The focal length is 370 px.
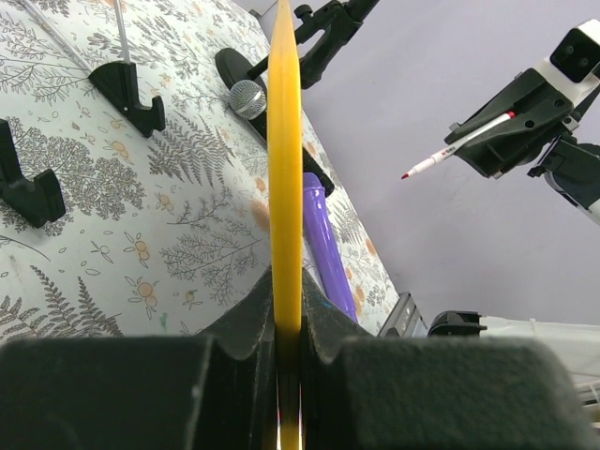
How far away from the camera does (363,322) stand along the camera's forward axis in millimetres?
573

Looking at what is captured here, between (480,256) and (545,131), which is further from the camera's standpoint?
(480,256)

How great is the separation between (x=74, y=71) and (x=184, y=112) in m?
0.128

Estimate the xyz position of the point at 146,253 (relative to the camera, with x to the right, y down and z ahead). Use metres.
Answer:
(-0.117, 0.020, 0.294)

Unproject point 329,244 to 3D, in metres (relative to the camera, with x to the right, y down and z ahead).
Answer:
(0.052, 0.022, 0.519)

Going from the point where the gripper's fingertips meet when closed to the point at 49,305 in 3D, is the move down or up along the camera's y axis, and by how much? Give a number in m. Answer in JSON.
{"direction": "down", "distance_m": 0.028}

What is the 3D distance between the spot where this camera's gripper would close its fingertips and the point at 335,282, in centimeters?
36.2

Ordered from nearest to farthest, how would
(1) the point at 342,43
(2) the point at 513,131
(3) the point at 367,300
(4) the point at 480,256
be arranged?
(2) the point at 513,131 → (1) the point at 342,43 → (3) the point at 367,300 → (4) the point at 480,256

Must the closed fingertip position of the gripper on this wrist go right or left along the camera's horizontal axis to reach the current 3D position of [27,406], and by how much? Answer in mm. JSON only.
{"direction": "left", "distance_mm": 21}

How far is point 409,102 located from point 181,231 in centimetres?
61.1

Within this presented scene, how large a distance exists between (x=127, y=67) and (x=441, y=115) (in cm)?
62.1

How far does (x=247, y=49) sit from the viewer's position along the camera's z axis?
70.1 cm

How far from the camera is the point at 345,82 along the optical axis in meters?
0.819

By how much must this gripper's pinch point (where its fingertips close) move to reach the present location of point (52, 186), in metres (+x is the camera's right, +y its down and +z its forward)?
(-0.143, -0.043, 0.069)

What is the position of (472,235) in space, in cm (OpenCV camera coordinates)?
(36.7, 1.5, 74.9)

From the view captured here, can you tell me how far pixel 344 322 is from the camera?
0.291 ft

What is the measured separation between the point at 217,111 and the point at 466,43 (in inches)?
20.79

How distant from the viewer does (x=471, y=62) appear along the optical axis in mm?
707

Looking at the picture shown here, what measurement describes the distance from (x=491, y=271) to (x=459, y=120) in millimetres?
311

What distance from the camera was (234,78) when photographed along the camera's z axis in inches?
21.75

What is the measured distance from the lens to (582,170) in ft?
1.316

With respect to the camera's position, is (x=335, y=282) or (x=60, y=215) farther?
(x=335, y=282)

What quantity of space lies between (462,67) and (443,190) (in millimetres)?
244

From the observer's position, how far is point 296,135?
71mm

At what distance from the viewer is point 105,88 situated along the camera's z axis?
12.88 inches

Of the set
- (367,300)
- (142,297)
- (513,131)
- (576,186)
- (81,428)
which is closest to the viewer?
(81,428)

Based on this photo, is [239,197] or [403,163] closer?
[239,197]
